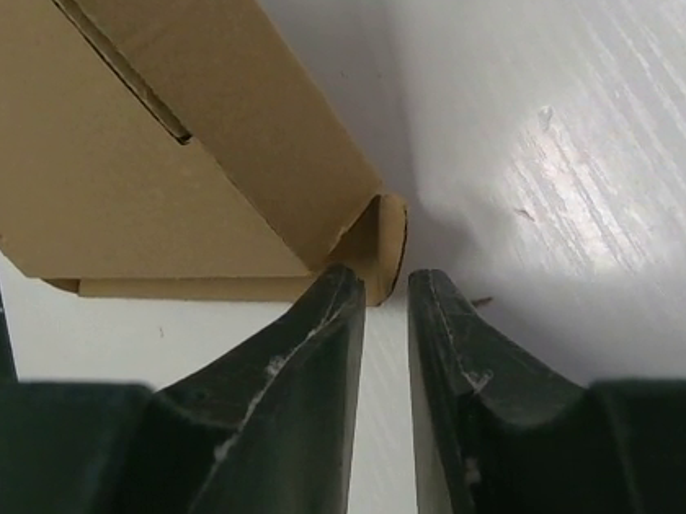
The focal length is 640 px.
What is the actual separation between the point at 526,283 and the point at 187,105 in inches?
3.43

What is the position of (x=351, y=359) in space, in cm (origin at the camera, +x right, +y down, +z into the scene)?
(0.2, 1.9, 12.3)

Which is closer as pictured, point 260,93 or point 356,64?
point 260,93

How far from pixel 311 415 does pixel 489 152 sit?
0.333ft

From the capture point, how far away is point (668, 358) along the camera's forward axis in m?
0.129

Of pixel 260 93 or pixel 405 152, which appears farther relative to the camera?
pixel 405 152

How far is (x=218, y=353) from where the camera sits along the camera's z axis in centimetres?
23.9

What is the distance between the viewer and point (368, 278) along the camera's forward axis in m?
0.168

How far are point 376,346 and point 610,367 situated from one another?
6.8 cm

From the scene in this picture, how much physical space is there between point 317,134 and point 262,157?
0.015m

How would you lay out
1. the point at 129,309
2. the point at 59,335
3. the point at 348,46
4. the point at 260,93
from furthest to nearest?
1. the point at 59,335
2. the point at 129,309
3. the point at 348,46
4. the point at 260,93

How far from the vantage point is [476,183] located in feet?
0.522

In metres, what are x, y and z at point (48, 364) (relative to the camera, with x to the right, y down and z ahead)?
(-0.147, 0.053, 0.338)

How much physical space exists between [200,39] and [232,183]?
0.032 meters

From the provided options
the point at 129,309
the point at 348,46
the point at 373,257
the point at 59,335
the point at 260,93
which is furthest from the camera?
the point at 59,335

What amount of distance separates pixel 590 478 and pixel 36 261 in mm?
281

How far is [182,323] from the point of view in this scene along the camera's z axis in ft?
0.834

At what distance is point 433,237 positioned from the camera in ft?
0.555

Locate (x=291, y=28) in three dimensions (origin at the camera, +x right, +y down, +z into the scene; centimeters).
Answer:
(-1.7, -7.5, 20.5)

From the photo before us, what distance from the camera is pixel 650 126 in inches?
5.05

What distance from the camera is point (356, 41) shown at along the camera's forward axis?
18.6 centimetres

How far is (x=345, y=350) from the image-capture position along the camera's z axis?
0.111 meters
